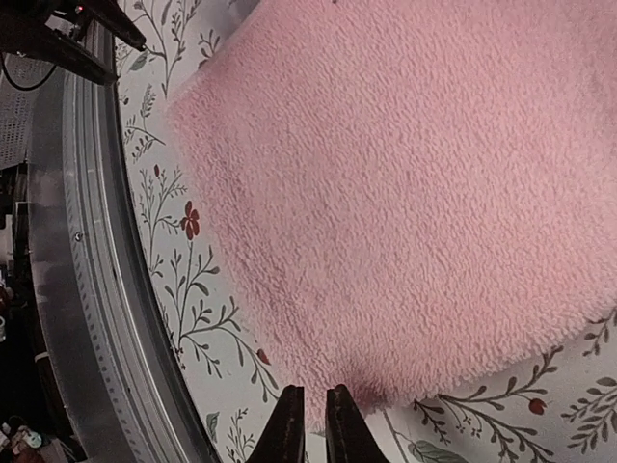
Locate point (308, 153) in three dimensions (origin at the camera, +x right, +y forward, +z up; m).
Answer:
(0.000, 0.115, 0.027)

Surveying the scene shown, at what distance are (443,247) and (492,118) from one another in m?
0.039

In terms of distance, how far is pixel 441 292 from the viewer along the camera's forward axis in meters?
0.090

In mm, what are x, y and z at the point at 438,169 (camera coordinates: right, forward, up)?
(36, 87, 17)

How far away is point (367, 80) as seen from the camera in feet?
0.316

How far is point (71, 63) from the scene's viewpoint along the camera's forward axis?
0.092 meters

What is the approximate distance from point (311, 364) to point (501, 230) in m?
0.084

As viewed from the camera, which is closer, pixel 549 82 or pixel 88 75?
pixel 549 82

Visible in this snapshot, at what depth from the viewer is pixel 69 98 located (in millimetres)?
328

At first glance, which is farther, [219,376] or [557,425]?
[219,376]

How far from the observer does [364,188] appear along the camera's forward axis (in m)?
0.103

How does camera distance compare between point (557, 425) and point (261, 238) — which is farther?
point (261, 238)

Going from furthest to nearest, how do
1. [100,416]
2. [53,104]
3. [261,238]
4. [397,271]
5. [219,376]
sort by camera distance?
[53,104], [100,416], [219,376], [261,238], [397,271]

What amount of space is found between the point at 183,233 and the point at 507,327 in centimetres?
15.6

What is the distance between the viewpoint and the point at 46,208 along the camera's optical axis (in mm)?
408

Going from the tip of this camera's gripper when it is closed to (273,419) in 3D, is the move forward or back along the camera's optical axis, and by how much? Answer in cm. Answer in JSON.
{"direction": "back", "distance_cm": 2.1}

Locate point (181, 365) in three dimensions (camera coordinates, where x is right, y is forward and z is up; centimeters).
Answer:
(-7.8, 17.8, -8.2)

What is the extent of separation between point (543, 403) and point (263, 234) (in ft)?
0.398

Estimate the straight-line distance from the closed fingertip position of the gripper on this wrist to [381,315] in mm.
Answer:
34

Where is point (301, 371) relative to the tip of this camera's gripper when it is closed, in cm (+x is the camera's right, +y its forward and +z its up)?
(-0.5, 3.1, -0.5)

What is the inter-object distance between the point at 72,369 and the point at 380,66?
528 mm

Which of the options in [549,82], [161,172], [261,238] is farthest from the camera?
[161,172]

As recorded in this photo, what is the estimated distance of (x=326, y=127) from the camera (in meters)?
0.109

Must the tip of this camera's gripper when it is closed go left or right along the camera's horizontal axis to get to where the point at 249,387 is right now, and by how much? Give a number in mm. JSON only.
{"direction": "left", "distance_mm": 31}

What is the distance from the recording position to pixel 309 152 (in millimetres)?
115

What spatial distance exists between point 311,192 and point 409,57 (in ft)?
0.186

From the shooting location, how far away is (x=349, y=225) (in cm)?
10.8
